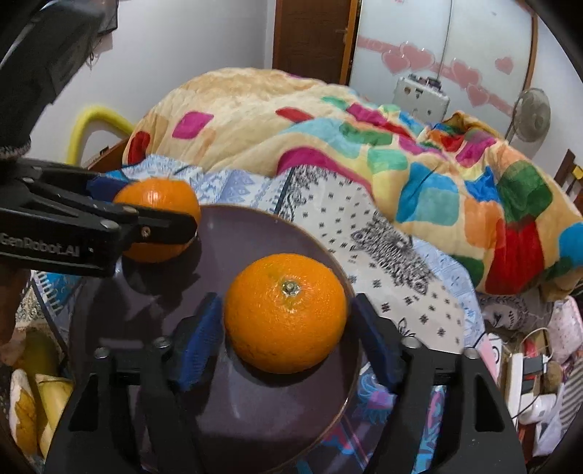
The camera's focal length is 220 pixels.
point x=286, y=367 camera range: 8cm
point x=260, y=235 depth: 17cm
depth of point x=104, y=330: 11cm
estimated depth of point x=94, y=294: 12cm
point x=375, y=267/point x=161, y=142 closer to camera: point x=375, y=267
